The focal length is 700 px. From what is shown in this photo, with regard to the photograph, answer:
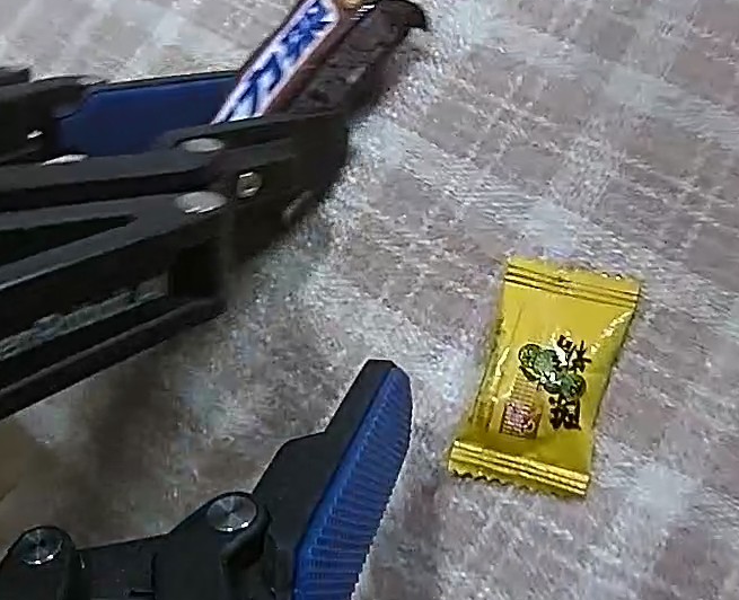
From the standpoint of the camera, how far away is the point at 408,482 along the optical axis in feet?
0.476

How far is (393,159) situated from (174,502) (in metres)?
0.102

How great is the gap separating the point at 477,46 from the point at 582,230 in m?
0.057

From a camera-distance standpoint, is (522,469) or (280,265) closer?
(522,469)

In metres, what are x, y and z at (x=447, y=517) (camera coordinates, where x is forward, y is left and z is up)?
(0.140, -0.014, -0.045)

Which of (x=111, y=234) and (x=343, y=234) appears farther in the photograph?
(x=343, y=234)

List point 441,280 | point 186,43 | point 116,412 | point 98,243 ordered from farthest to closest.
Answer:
point 186,43 > point 116,412 > point 441,280 > point 98,243

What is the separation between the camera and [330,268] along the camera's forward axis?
16.5cm

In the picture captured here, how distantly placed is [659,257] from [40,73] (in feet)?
0.748

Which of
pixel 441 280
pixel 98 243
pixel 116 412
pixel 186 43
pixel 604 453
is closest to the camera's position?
pixel 98 243

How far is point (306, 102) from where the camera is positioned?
0.533 ft

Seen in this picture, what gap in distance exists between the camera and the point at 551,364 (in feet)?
0.450

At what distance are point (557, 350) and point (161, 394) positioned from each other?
101 mm

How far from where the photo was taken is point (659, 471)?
12.6 cm

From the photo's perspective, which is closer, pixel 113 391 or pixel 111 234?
pixel 111 234

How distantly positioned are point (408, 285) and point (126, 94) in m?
0.084

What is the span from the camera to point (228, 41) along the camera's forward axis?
0.652 ft

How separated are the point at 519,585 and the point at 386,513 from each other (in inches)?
1.25

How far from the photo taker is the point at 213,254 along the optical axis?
4.23 inches

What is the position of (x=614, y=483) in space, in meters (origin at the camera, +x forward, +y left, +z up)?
(0.129, -0.046, -0.037)

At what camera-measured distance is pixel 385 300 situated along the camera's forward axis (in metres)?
0.158

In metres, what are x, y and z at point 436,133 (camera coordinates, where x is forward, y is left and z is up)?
(0.163, -0.015, 0.040)

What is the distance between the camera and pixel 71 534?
7.05 inches
